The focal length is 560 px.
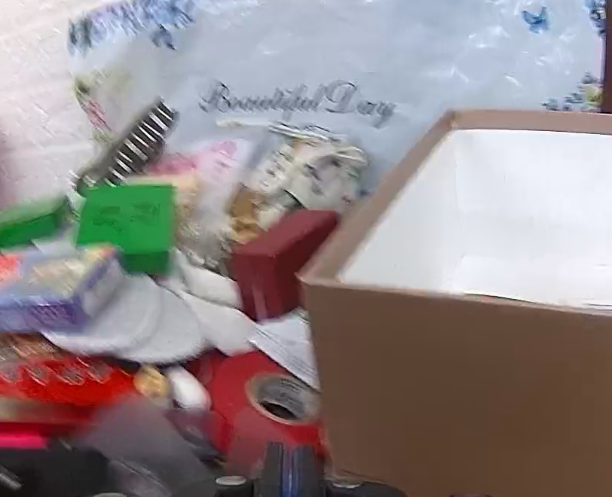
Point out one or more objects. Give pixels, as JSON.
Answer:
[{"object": "bag", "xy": [142, 434]}]

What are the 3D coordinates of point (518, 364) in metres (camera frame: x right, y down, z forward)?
(0.062, 0.032, 0.152)

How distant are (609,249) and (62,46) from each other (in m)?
0.544

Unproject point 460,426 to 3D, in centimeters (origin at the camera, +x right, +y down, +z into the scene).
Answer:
(5.1, 5.7, 17.2)

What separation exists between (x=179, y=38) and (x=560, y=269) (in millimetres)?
357

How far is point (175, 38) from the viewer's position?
17.80 inches

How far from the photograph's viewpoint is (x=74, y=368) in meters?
0.244

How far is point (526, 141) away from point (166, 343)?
270 mm

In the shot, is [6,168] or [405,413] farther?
[6,168]

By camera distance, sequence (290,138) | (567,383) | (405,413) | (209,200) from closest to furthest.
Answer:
(567,383)
(405,413)
(209,200)
(290,138)

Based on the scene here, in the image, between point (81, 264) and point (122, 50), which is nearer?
point (81, 264)

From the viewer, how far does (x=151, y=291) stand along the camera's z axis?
0.978ft

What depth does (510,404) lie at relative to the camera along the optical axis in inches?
6.26

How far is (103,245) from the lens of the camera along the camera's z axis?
0.306m

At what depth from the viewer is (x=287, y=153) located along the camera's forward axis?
401mm

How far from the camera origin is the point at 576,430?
15.2cm

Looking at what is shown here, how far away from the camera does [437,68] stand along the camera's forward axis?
382 mm

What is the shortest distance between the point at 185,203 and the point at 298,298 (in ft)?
0.350
